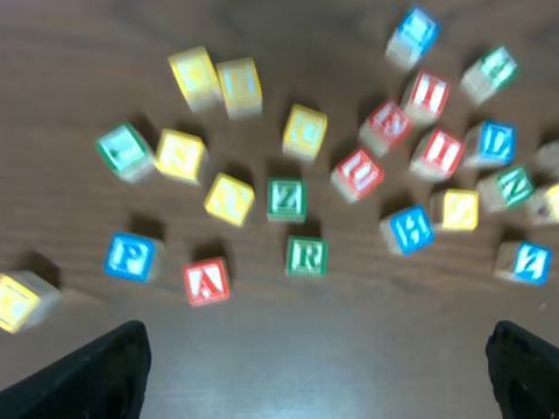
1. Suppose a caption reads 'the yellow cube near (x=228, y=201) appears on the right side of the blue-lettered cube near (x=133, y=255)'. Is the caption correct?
yes
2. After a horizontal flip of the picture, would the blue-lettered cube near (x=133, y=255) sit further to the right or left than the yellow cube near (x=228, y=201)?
right
